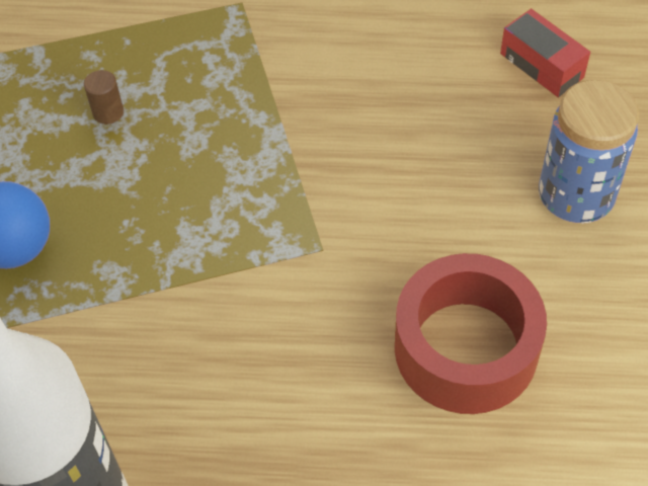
> If I'm looking through this camera, how far away is the cylinder at pixel (103, 96)? Use inches.
37.3 inches
> What's the distance from my viewpoint to the spot at (114, 264)? Use inches.
35.5 inches
> Which is the more distant of the spot at (532, 42) and the spot at (370, 450)?
the spot at (532, 42)
> From the camera, how far is the ball at pixel (4, 225)? Use inches.
33.5 inches
> The spot at (585, 54) — depth? Use inches.
38.0 inches
